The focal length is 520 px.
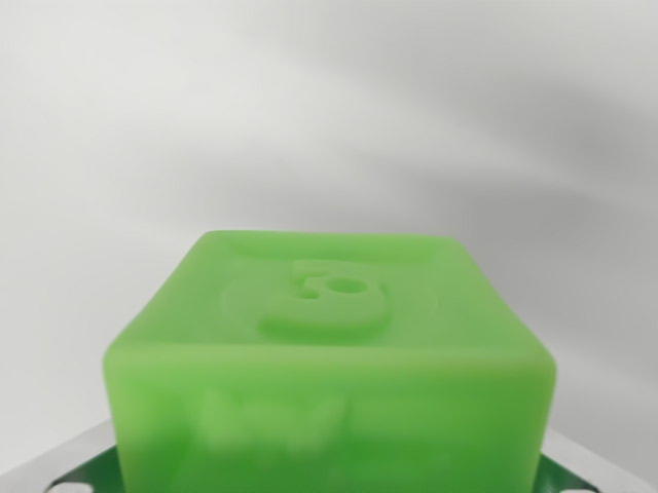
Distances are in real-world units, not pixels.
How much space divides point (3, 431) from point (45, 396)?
0.034 metres

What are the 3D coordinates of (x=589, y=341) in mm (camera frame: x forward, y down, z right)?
(267, 48, 129)

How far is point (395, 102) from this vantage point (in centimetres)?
23.5

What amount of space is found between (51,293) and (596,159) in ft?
0.885

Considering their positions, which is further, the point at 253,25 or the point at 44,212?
the point at 44,212

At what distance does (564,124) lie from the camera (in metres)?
0.237

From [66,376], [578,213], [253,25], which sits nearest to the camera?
[253,25]

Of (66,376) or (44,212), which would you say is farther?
(66,376)

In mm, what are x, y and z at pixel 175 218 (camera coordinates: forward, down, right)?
(250, -14, -77)

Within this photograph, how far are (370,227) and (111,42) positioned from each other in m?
0.141

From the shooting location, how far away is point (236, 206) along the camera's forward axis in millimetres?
248

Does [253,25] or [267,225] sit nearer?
[253,25]

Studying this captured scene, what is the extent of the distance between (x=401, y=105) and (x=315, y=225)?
0.068m

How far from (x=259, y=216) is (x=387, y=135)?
0.071 metres

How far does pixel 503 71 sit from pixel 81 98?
0.616 ft

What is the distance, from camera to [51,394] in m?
0.277

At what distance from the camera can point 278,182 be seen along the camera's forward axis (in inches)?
9.65

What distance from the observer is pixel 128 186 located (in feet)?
0.807

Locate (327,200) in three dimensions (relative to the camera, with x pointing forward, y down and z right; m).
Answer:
(0.247, -0.023, -0.004)

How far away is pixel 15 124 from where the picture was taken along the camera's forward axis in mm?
238

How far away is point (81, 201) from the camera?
0.248 m

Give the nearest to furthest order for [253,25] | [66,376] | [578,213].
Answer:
[253,25], [578,213], [66,376]

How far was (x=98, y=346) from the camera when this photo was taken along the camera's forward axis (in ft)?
0.883
